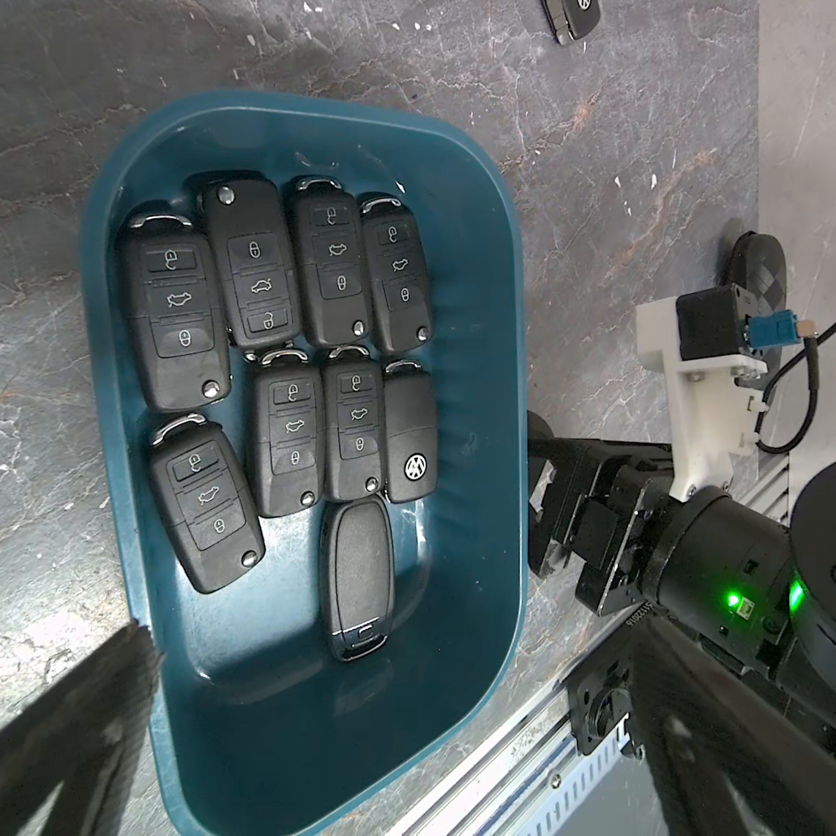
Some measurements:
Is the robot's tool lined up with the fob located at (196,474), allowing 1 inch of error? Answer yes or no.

No

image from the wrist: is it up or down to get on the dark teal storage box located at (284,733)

down

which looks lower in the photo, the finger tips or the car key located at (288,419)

The finger tips

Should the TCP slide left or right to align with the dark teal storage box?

left

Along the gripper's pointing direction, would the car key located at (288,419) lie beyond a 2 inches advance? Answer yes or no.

Yes

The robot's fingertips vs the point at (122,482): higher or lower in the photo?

Lower

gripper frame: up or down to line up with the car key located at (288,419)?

down

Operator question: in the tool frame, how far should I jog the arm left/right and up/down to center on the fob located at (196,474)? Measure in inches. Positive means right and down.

(-3.0, 1.2)

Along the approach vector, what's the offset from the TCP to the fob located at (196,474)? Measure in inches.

3.8

